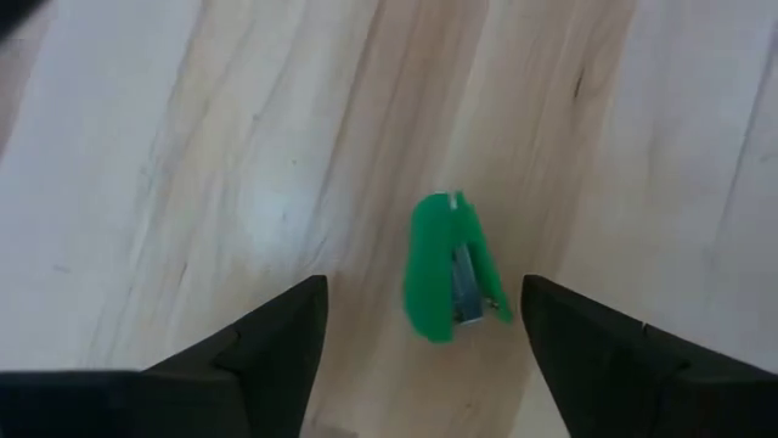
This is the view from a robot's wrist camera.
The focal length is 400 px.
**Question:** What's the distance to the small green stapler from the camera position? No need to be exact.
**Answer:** 4 inches.

